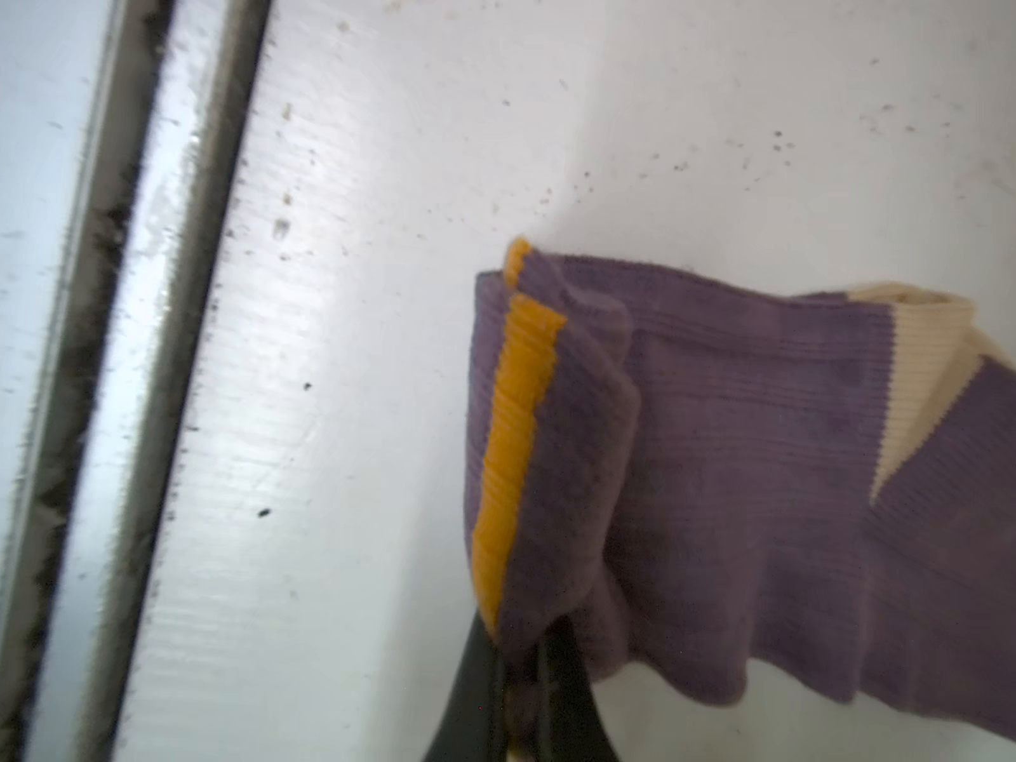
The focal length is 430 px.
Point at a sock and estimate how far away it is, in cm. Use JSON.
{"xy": [792, 482], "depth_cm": 11.5}
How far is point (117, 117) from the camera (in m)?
0.083
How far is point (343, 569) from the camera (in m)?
0.102
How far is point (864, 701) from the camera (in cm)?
13.8
